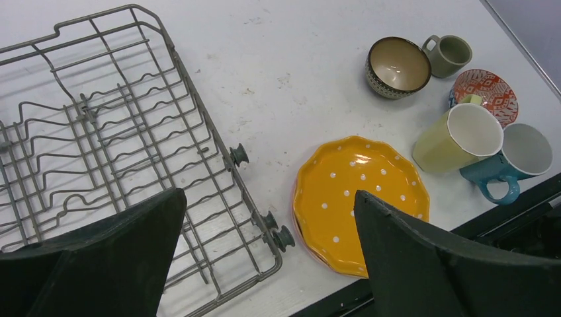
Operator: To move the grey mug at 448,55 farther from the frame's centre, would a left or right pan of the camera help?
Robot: left
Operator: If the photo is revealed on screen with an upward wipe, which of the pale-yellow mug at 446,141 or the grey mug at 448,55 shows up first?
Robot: the pale-yellow mug
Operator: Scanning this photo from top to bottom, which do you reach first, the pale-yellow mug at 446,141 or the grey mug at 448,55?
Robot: the grey mug
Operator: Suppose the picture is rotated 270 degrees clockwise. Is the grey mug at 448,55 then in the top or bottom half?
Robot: top
